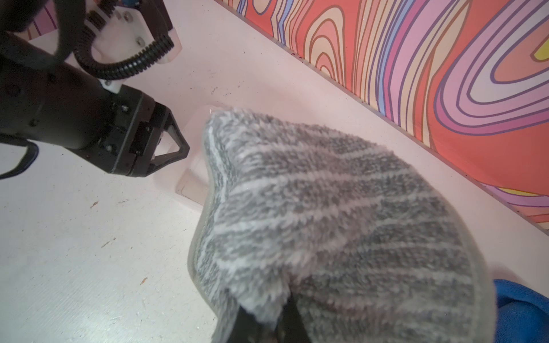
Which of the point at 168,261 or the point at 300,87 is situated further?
the point at 300,87

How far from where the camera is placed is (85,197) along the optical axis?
26.7 centimetres

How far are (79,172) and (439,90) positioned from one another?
0.632m

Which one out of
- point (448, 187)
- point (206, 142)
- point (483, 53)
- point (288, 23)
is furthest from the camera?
point (288, 23)

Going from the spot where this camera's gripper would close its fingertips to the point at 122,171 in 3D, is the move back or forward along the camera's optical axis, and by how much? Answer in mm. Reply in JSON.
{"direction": "forward", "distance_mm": 70}

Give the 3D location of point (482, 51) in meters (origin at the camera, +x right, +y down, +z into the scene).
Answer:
(0.351, -0.180, 0.309)

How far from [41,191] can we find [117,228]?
0.374 ft

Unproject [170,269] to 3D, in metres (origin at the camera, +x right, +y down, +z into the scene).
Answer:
(-0.124, 0.120, 0.252)

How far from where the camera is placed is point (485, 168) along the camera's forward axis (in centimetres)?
40.5

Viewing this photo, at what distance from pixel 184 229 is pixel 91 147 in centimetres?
14.9

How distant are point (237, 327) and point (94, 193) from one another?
31.3 centimetres

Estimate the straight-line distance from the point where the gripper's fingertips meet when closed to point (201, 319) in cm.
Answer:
20.2

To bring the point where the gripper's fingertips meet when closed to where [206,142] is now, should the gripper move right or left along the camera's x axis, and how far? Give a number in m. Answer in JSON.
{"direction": "left", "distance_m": 0.031}

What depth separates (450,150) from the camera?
422mm

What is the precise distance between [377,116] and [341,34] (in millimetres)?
183

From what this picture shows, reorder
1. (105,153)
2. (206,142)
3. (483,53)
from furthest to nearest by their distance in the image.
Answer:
(483,53), (105,153), (206,142)

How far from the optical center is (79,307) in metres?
0.222

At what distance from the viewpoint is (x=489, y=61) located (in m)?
0.312

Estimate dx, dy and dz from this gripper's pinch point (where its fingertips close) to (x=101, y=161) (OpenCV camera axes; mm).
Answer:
(-136, -58, 64)

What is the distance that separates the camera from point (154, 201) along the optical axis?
0.280m

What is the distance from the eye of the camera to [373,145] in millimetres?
116

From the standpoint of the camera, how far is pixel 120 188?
279 millimetres

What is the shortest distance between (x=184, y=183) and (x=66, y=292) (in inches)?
6.85

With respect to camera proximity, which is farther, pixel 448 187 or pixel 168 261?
pixel 448 187

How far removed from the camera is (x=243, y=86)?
0.395 metres

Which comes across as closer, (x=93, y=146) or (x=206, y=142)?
(x=206, y=142)

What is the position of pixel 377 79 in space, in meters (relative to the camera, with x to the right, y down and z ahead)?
(0.249, -0.189, 0.424)
